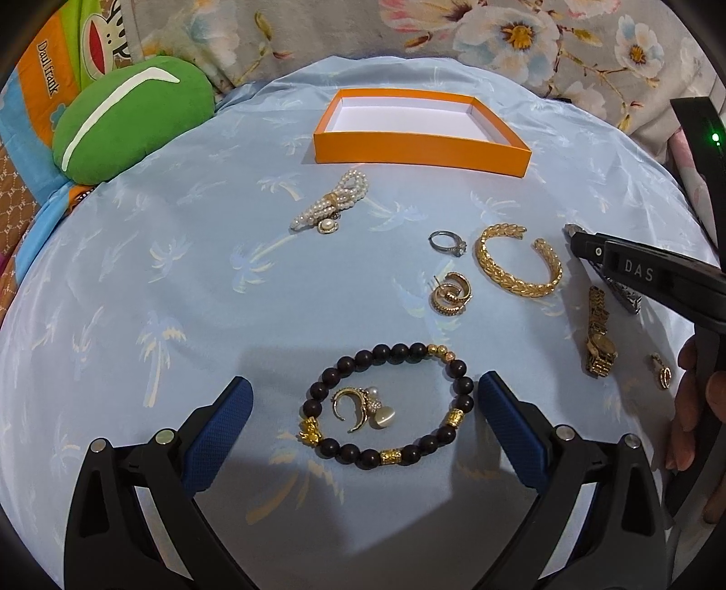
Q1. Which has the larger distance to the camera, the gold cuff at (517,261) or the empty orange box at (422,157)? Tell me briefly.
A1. The empty orange box, it's more distant.

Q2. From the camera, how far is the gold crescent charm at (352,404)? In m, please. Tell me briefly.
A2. 0.110m, roughly.

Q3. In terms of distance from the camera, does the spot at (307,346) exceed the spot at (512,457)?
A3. Yes

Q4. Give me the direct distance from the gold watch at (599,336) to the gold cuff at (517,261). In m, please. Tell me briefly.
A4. Roughly 0.072m in a straight line.

